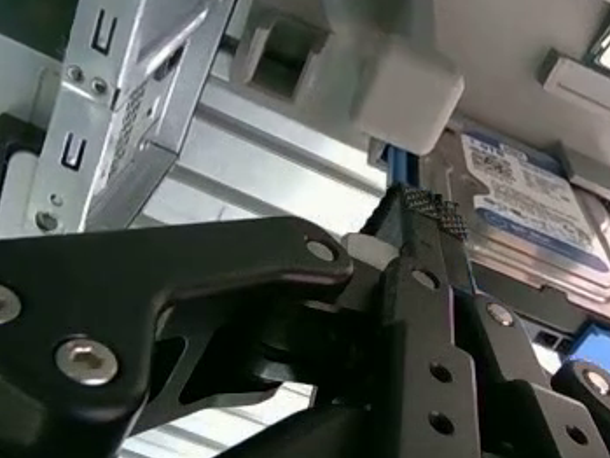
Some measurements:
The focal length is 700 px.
(1) Of pixel (369, 193) and pixel (572, 233), which sits deeper in the scene?
Solution: Pixel (369, 193) is the more distant one.
(2) How far is pixel (114, 245) from where the picture was taken? Roughly is fine.
Solution: 9 centimeters or so.
(3) Which is closest to the camera between pixel (149, 233) and pixel (301, 0)?
Solution: Pixel (149, 233), I think.
(4) Work out how far pixel (124, 42) is from the camera's viewpoint. Roughly is fine.
Solution: About 19 centimeters from the camera.
(5) does pixel (201, 212) sit further than 30 centimeters away from the lens
Solution: yes
(6) How distant is pixel (124, 42) from pixel (572, 233)? Roughly is fine.
Solution: It's about 19 centimeters.
